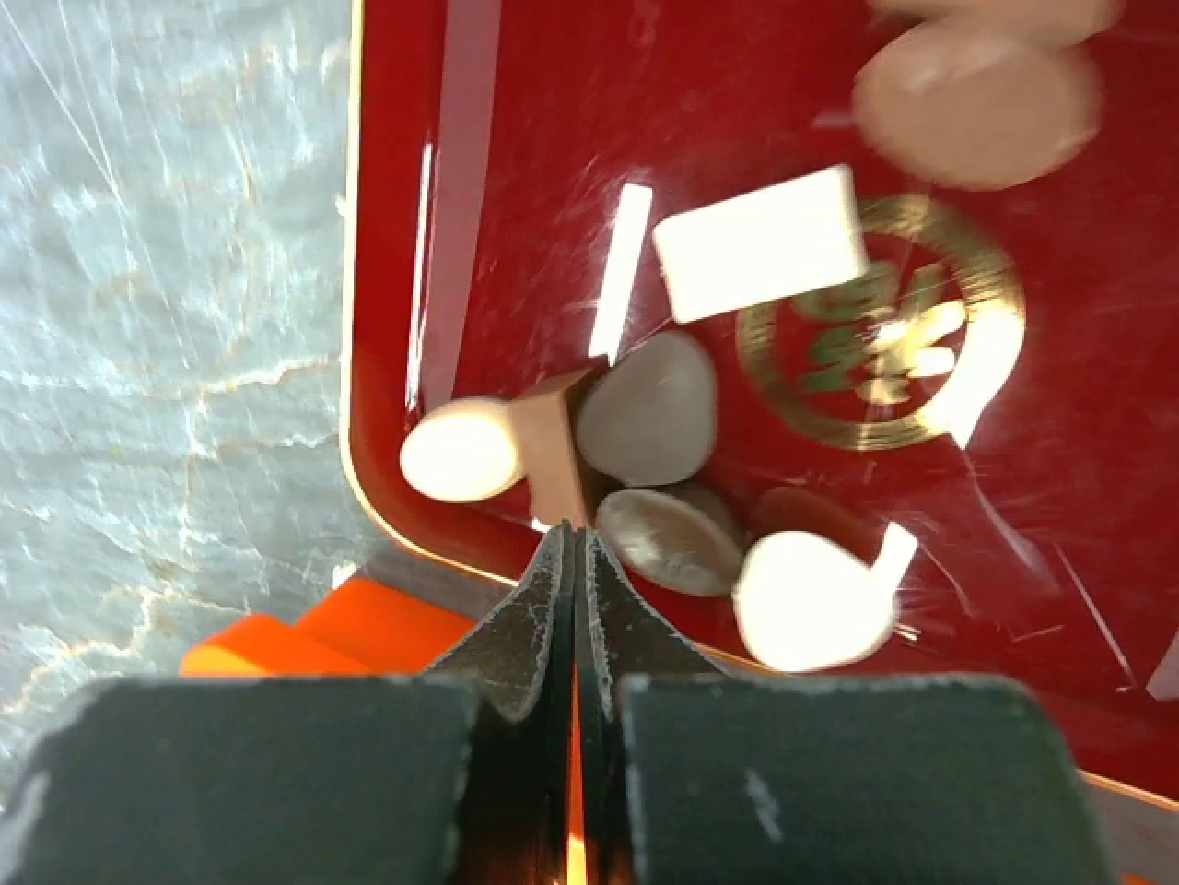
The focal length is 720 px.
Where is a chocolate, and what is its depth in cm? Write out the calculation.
Position in the image: (971, 109)
Edge pixels: (859, 75), (1086, 141)
Apparent size = sqrt((1086 - 859)**2 + (141 - 75)**2) = 236 px
Physical size ~ 3.9 cm
Depth = focal length * physical size / apparent size = 720 * 3.9 / 236 = 11.9 cm
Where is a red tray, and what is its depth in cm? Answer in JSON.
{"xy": [509, 120], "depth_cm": 16.6}
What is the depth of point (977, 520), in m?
0.163
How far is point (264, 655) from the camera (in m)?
0.175
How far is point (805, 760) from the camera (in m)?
0.032
